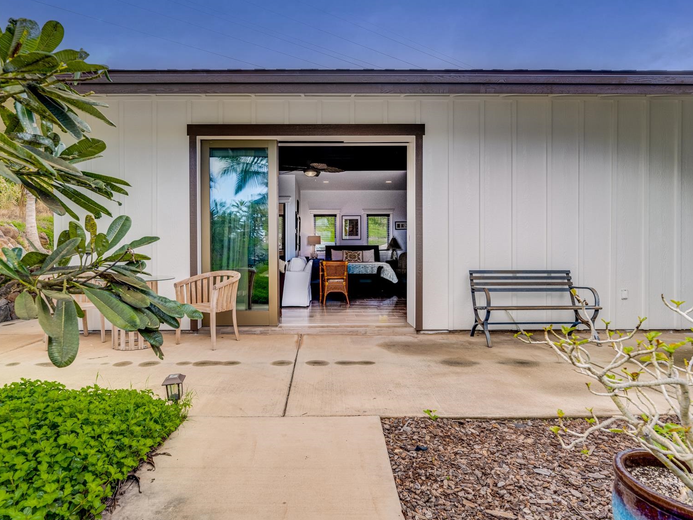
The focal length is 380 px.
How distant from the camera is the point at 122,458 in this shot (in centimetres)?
153

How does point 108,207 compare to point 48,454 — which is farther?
point 108,207

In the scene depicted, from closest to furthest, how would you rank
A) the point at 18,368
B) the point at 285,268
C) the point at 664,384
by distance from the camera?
1. the point at 664,384
2. the point at 18,368
3. the point at 285,268

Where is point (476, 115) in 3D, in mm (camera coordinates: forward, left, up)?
(4482, -1484, 1668)

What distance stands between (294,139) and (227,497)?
12.9 ft

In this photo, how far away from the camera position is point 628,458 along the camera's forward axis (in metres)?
1.25

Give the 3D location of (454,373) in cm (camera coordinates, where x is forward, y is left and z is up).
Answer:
(302, -82, -87)

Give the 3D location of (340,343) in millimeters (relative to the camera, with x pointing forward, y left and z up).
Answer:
(3939, 68, -850)

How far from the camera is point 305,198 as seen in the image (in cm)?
1212

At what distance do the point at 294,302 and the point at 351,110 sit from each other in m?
3.45

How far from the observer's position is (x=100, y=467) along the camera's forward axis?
1.39m

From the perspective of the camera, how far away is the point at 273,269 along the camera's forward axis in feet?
15.4

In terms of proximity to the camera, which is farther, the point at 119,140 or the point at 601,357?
the point at 119,140

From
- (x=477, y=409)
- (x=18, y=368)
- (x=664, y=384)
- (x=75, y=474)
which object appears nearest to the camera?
(x=664, y=384)

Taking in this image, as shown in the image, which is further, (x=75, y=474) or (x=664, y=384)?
(x=75, y=474)

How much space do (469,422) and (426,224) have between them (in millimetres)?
2644

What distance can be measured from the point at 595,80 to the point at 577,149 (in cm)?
84

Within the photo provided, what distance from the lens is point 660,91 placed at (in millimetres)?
4001

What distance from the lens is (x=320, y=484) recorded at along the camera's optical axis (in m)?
1.56

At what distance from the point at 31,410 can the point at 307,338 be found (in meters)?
2.61

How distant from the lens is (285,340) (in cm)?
404

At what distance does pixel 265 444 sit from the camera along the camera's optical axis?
1859 millimetres

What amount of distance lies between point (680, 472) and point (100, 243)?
1.60m
